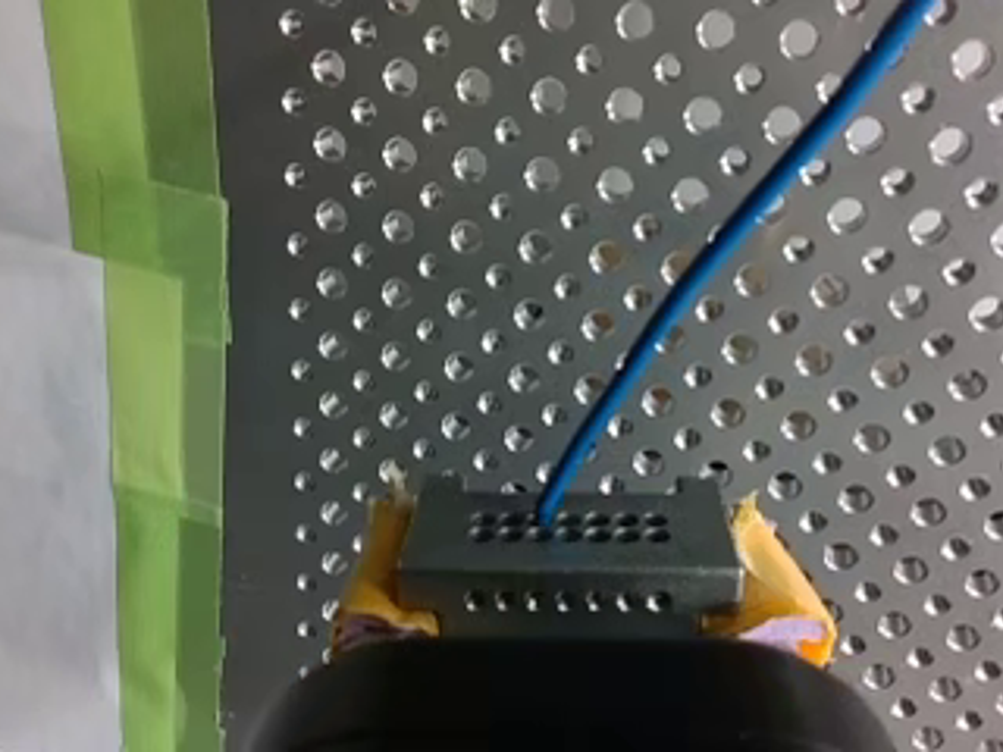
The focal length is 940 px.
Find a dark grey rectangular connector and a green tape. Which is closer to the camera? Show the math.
Dark grey rectangular connector: pixel (628, 571), depth ≈ 11.2 cm
Green tape: pixel (130, 45), depth ≈ 26.1 cm
Depths: 11.2 < 26.1
Answer: dark grey rectangular connector
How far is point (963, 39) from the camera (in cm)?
22.1
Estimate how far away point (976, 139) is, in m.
0.229
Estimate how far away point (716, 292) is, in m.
0.256
